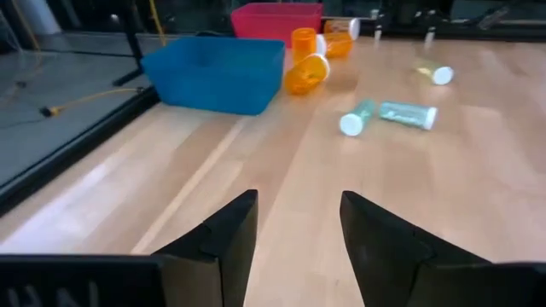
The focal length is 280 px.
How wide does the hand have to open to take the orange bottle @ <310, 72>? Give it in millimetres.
46 mm

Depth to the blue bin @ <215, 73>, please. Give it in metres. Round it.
0.35 m

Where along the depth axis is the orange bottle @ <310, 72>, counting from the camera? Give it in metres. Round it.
0.42 m

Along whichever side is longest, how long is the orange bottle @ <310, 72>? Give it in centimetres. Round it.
8 cm

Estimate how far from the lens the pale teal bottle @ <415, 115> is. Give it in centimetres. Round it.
33 cm

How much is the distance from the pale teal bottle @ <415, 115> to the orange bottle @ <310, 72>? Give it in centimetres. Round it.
17 cm

